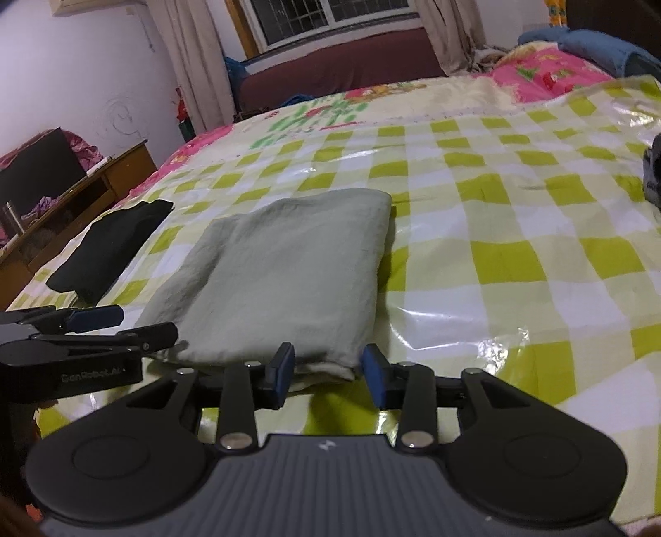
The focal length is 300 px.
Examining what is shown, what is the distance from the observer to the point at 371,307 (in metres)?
0.196

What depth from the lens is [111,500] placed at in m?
0.032

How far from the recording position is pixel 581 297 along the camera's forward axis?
16.6 cm

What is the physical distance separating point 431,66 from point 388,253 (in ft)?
6.821

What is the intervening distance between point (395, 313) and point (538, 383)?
11.0cm

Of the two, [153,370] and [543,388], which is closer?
[543,388]

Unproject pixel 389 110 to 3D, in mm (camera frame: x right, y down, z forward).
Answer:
(168, -424, 694)

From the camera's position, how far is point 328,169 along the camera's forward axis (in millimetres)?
472

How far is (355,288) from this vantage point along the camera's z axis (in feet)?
0.667

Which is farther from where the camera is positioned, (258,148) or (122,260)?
(258,148)

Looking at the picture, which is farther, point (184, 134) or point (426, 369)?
point (184, 134)

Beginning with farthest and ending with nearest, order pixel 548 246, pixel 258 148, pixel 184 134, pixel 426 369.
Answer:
pixel 184 134
pixel 258 148
pixel 548 246
pixel 426 369

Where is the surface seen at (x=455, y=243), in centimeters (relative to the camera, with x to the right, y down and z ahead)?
(11.0, -2.8, 24.3)

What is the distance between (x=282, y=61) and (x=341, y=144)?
2090 mm

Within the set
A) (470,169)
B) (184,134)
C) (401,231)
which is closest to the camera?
(401,231)

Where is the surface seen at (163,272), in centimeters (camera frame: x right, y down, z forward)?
(-20.9, -0.5, 36.5)

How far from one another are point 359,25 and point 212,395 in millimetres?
2503

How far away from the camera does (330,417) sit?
0.164m

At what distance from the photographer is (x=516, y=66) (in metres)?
0.655

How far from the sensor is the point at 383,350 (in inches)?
7.73

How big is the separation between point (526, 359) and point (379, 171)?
0.333m

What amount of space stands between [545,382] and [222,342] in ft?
0.675

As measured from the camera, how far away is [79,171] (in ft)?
4.440
